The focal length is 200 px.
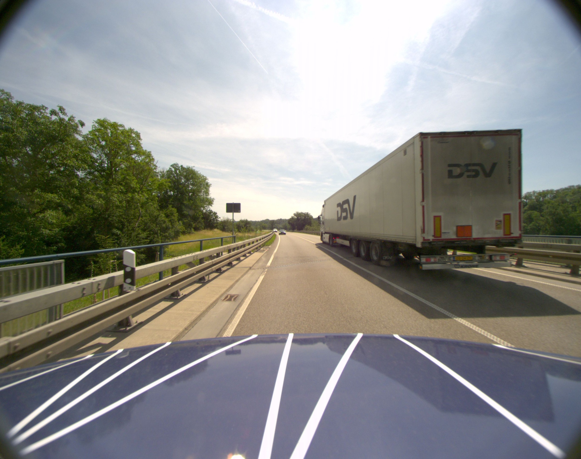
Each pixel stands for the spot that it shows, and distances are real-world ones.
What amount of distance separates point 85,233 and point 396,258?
34.9m

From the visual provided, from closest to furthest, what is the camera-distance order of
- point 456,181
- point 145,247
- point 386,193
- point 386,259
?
point 456,181
point 386,193
point 386,259
point 145,247

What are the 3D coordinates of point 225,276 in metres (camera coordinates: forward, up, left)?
(6.85, -1.51, 2.23)

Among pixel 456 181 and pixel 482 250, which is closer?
pixel 482 250

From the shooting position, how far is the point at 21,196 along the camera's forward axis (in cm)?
1776

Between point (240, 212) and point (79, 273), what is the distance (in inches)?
1053

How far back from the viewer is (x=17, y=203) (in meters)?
17.4

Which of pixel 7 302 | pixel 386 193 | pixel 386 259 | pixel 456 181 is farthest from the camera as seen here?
pixel 386 259

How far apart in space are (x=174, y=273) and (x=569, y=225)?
7.63 m

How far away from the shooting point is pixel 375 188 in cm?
768

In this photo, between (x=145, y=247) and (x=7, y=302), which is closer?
(x=7, y=302)

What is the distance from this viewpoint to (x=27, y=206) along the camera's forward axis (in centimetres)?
2125

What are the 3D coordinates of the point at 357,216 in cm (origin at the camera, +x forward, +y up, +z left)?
(970, 74, -315)

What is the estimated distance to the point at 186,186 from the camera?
203ft

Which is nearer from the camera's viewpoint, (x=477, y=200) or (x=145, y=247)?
(x=477, y=200)

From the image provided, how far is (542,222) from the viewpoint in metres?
3.74

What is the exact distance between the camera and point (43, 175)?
19.6 m

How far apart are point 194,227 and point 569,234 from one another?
7682 cm

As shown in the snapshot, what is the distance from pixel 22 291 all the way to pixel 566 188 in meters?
8.65

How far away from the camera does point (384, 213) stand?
710cm

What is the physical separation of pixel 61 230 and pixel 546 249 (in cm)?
3707

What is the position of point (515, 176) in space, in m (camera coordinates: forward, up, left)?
(3.70, 1.00, -4.07)

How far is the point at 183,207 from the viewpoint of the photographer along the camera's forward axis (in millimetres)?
56943
